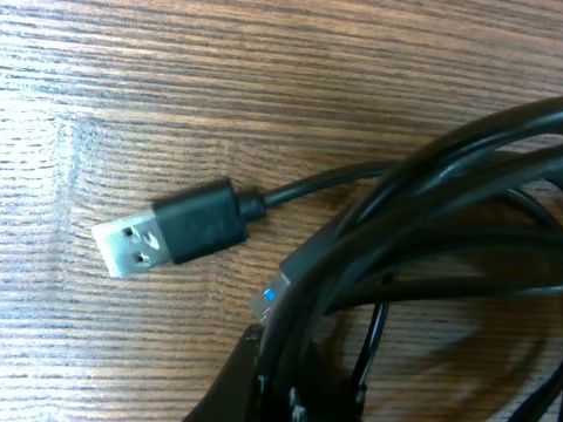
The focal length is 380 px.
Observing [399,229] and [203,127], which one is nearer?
[399,229]

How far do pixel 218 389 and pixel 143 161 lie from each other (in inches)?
2.16

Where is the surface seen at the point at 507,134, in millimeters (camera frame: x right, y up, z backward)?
(46, 16, -77)

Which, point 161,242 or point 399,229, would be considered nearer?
point 399,229

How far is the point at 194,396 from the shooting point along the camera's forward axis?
0.330ft

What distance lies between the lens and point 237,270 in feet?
0.320

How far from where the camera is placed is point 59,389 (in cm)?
9.5

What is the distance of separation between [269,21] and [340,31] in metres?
0.018

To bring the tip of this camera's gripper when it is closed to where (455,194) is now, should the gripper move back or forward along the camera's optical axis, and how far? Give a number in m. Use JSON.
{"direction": "back", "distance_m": 0.026}

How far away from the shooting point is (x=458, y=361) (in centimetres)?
11.1

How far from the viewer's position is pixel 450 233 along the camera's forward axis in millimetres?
88

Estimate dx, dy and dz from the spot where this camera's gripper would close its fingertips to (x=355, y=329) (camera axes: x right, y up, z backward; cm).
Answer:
(2.2, 0.1, -1.0)

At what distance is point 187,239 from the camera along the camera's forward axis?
0.301ft

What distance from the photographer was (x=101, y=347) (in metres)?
0.095

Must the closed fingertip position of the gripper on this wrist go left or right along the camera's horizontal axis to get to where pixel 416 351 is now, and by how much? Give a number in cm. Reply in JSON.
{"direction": "right", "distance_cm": 4.0}

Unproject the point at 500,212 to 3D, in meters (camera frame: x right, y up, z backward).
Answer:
(0.059, 0.000, -0.102)

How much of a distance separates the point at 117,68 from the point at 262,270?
5.9 cm

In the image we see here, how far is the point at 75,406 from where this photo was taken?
0.315 ft

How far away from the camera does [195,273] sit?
0.096 metres

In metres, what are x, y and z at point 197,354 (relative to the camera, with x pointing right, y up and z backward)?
(-0.022, -0.038, -0.099)

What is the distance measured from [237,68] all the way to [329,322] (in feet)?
0.228

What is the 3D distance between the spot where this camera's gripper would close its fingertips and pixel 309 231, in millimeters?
30

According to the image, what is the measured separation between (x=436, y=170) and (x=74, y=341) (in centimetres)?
9.5

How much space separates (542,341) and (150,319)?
0.377 feet

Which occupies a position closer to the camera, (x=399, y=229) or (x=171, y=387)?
(x=399, y=229)
